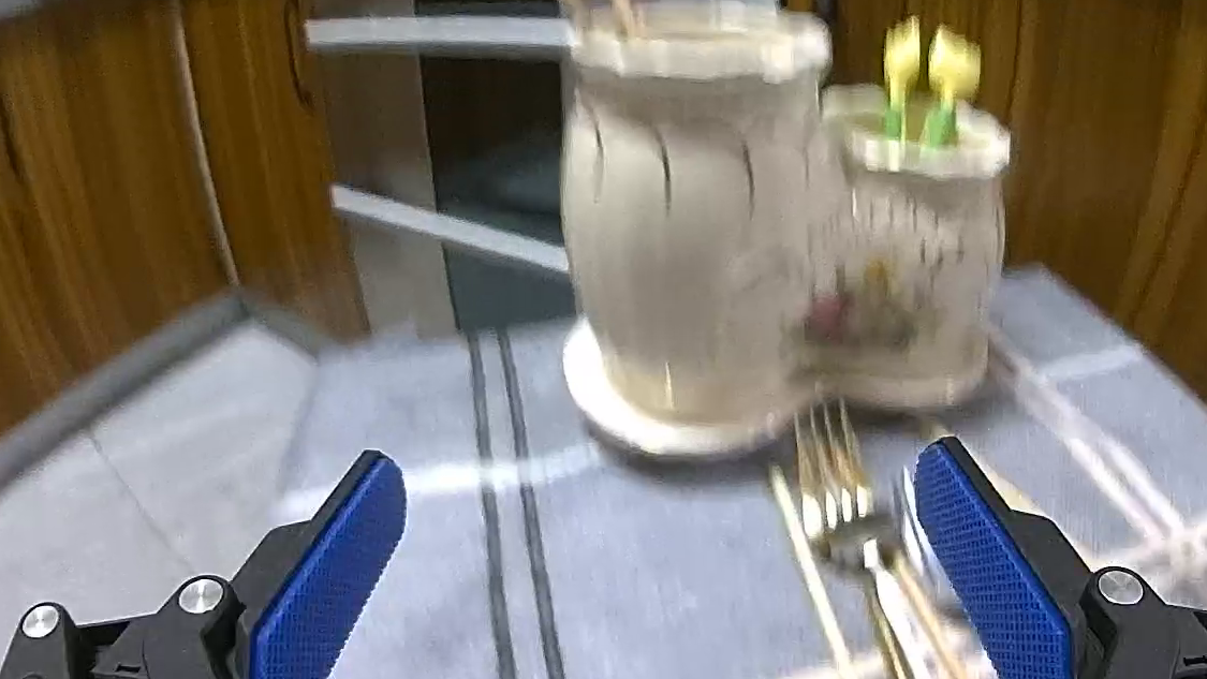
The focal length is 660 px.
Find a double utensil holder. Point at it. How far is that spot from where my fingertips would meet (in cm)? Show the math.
Where the fingertips would meet: pixel (660, 443), depth ≈ 13.1 cm
Double utensil holder: pixel (760, 253), depth ≈ 19.4 cm
Forward = object depth − fingertip depth = 19.4 − 13.1 = 6.3 cm
Right of the fingertips ≈ 2.9 cm
Down from the fingertips ≈ -4.0 cm
Total distance = √(forward² + right² + down²) = √(6.3² + 2.9² + (-4.0)²) = 8.0 cm
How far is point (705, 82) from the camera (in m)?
0.17
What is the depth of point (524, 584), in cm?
19.4
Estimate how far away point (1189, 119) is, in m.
0.33
